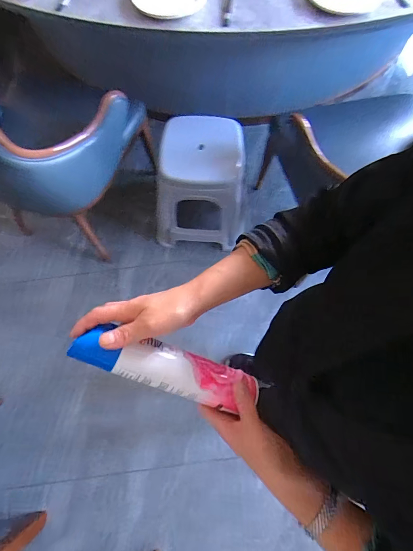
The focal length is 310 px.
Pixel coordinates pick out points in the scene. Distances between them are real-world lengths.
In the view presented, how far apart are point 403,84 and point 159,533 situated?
2758 mm

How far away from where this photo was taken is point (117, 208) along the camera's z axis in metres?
1.490

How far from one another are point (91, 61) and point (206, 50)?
0.444 m

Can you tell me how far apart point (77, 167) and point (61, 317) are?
73.4 centimetres

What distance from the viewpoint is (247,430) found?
1.249 feet

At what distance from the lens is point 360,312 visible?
60.9 centimetres

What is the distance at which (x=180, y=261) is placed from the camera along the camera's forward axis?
56.54 inches

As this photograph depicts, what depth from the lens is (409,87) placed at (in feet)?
6.655

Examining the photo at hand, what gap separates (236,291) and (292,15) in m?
0.849

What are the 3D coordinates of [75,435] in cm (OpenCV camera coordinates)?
(-50.3, 60.1, 121.4)

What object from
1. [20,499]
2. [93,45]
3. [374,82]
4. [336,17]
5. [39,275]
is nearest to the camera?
[336,17]

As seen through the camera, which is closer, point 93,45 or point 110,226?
point 93,45

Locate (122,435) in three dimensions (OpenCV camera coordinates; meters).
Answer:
(-0.329, 0.607, 1.232)

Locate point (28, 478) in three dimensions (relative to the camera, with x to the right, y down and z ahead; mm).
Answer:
(-655, 736, 1173)

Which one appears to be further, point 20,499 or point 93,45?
point 20,499

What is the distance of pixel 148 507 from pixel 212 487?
239mm

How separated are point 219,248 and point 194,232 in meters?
0.175

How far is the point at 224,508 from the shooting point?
46.91 inches

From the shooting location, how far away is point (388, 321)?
23.32 inches

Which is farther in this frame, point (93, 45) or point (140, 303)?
point (93, 45)

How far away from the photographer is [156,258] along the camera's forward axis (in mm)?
1409

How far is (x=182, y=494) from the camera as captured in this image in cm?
119.2

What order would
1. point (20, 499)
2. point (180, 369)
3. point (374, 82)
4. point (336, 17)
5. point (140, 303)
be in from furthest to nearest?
point (374, 82)
point (20, 499)
point (336, 17)
point (180, 369)
point (140, 303)
